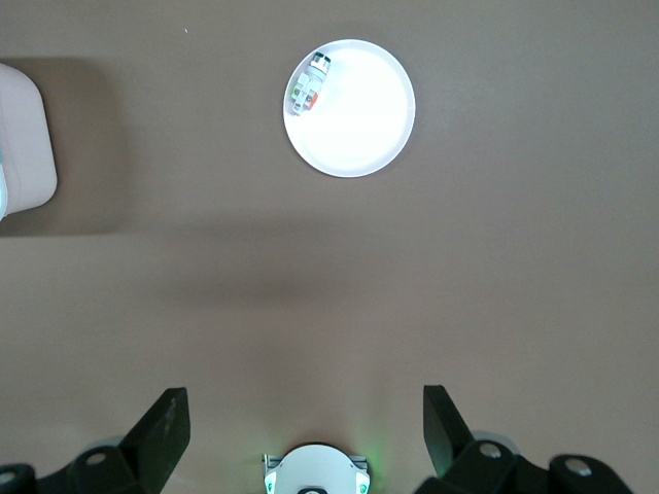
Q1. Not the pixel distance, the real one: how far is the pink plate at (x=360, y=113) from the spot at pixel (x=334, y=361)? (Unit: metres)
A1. Looks like 0.394 metres.

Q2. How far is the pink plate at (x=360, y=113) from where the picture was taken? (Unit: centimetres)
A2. Close to 56.6 centimetres.

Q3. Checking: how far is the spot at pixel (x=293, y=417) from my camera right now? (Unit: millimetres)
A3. It's 689 millimetres away.

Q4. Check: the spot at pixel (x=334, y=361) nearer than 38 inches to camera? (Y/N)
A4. Y

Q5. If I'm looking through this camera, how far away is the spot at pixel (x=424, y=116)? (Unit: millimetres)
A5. Roughly 568 millimetres.

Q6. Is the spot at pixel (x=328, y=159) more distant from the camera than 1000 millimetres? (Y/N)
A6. N

